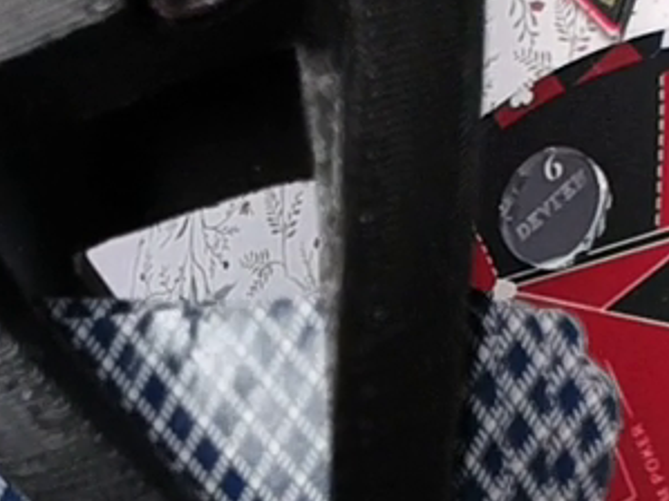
1. I wonder if the spot at (227, 423) is further away from the camera than the spot at (538, 34). (Y/N)
N
2. The spot at (95, 450) and the spot at (267, 256): how much farther off is the second one?
498mm
3. farther from camera: the spot at (529, 285) than the spot at (112, 479)? (Y/N)
Y
